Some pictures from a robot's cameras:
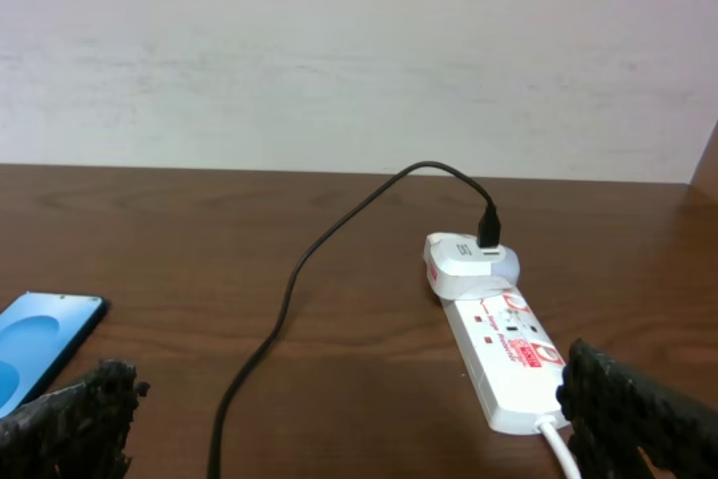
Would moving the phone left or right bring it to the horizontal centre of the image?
right
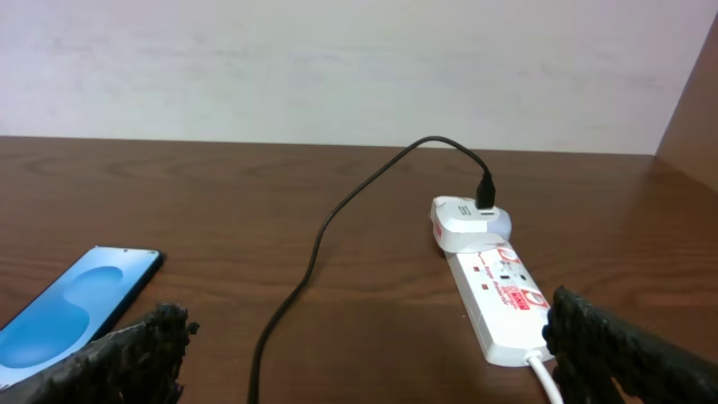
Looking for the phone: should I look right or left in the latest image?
left
